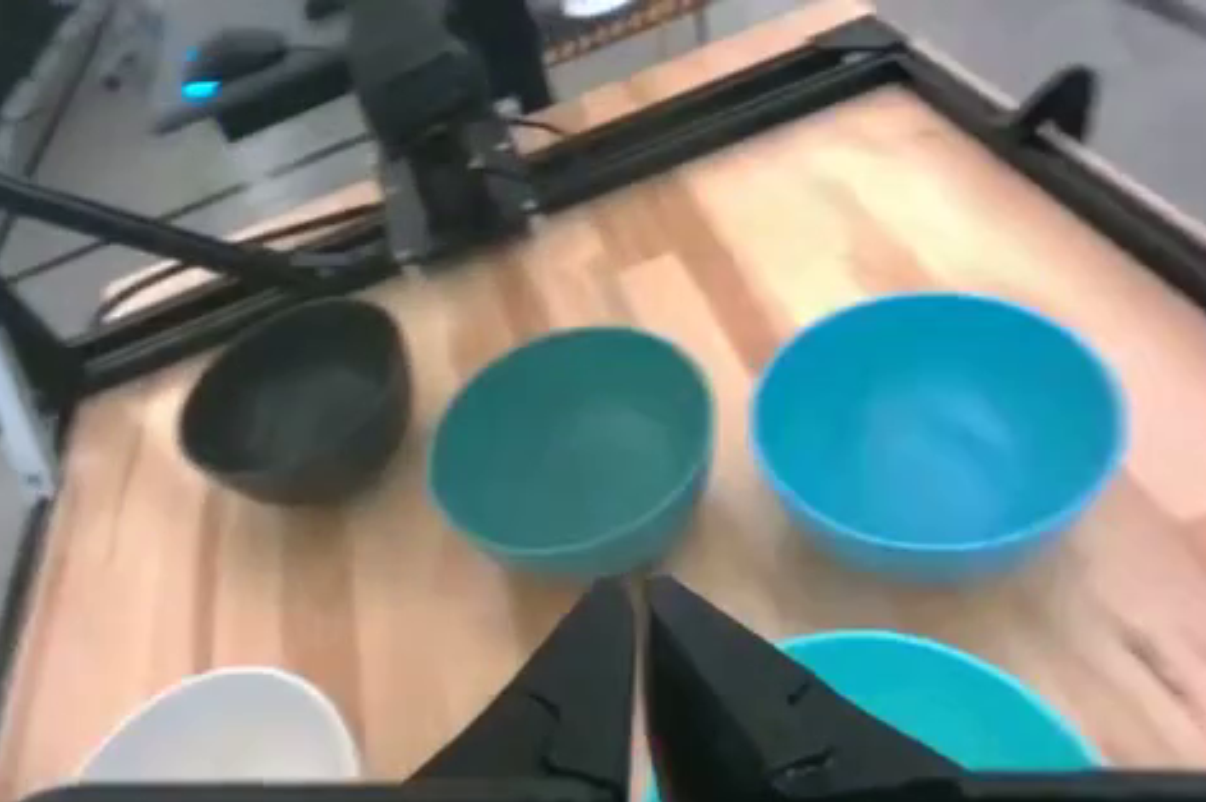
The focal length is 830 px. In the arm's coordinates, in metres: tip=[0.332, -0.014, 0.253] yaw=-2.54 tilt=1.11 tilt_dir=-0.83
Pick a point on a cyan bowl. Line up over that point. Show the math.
Cyan bowl: at (933, 716)
Going straight down, the gripper lands: below the picture
Error right in the picture ≈ 0.076 m
Error up in the picture ≈ 0.073 m
Picture right, in the arm's axes = (cos(yaw), sin(yaw)) = (cos(-2.54), sin(-2.54)) = (-0.824, -0.566)
Picture up, in the arm's axes = (-sin(yaw), cos(yaw)) = (0.566, -0.824)
Move = error right × picture right + error up × picture up = 0.076 × (-0.824, -0.566) + 0.073 × (0.566, -0.824) = (-0.021, -0.103) m
Goal = tip + move = (0.332, -0.014) + (-0.021, -0.103) = (0.311, -0.117) m
Length of the move = √((-0.021)² + (-0.103)²) = 0.105 m
Lined up before the move (within 0.02 m)? 0.105 ≥ 0.02, so no
